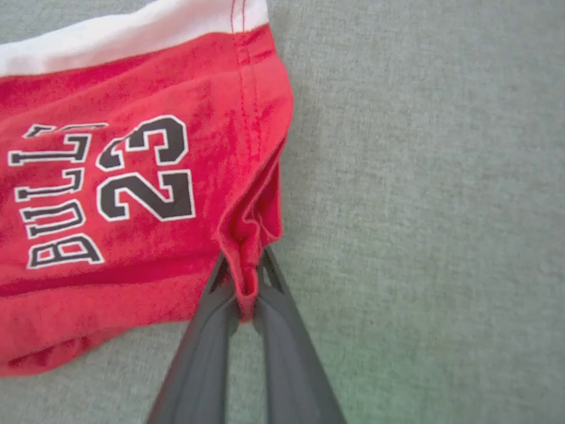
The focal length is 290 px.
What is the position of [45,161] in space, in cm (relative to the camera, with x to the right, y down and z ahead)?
(-8.7, -1.8, 9.5)

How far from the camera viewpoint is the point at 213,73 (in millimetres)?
117

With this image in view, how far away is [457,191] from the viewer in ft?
0.417

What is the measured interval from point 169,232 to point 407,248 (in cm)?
8.9

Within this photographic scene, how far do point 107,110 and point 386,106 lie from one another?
120 mm

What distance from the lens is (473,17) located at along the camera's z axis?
0.533ft

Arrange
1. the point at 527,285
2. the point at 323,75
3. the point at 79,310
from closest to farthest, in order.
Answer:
the point at 79,310
the point at 527,285
the point at 323,75

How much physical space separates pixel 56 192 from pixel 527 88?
211 millimetres

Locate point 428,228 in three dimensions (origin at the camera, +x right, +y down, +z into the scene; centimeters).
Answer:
(5.7, 0.6, 12.1)

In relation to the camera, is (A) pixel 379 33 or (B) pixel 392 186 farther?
(A) pixel 379 33

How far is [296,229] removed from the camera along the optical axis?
117mm

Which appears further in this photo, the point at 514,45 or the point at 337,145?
the point at 514,45

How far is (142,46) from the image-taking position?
0.119m

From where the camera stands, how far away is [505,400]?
0.107 metres

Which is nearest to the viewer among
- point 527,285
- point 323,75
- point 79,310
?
point 79,310

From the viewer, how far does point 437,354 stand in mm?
108

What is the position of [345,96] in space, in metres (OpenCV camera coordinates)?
(0.028, -0.053, 0.138)

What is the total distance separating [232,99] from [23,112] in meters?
0.090

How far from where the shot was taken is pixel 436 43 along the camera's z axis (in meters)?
0.153

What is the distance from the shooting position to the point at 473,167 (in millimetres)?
131

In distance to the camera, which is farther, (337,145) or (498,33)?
(498,33)

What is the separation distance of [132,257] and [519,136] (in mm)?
169

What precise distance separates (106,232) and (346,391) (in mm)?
99
